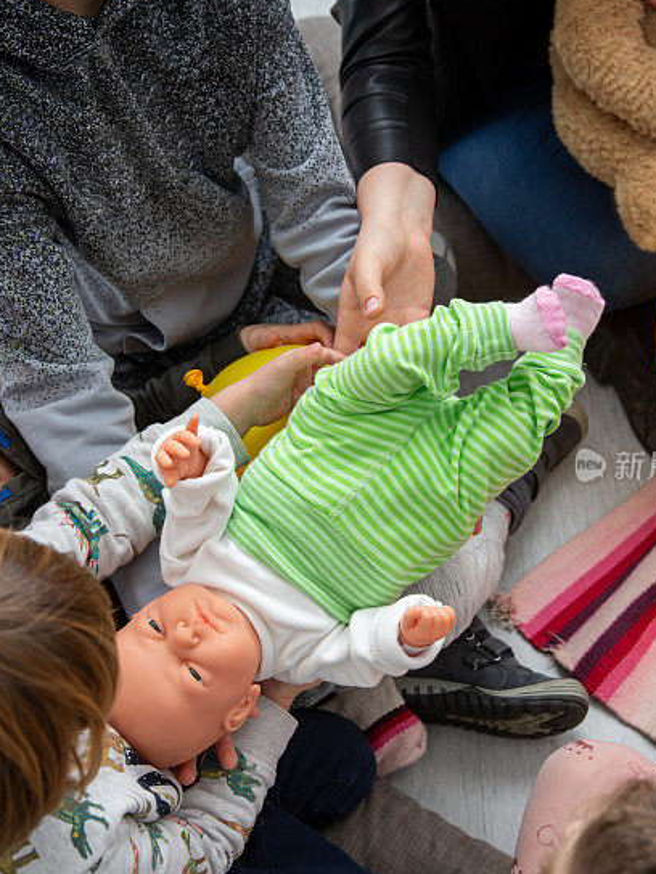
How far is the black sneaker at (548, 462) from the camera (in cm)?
124.8
